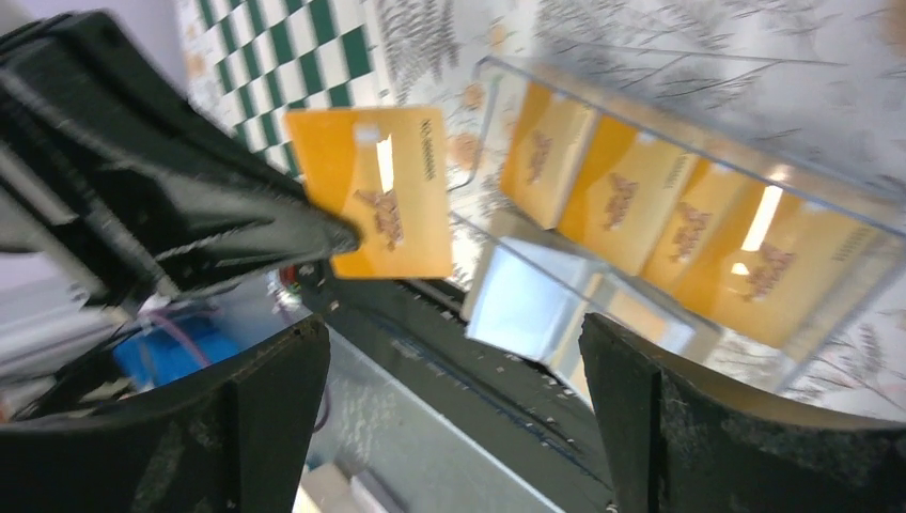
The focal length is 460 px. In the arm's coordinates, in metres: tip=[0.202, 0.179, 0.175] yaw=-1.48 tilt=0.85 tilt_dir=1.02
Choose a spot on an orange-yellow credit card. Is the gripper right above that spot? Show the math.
Orange-yellow credit card: at (369, 150)
Spot straight below the gripper: (645, 213)
Gap right in the image: about -0.050 m
Gap up in the image: about 0.047 m
Image right, in the arm's axes = (cos(yaw), sin(yaw)) = (cos(-1.48), sin(-1.48)) = (0.091, -0.996)
Image up, in the arm's axes = (-sin(yaw), cos(yaw)) = (0.996, 0.091)
Move = gap right * image right + gap up * image up = -0.050 * (0.091, -0.996) + 0.047 * (0.996, 0.091) = (0.042, 0.054) m
Goal = tip + move = (0.202, 0.179) + (0.042, 0.054) = (0.244, 0.233) m
Length of the move = sqrt(0.042^2 + 0.054^2) = 0.068 m
Lined up (within 0.02 m)? 0.068 >= 0.02, so no
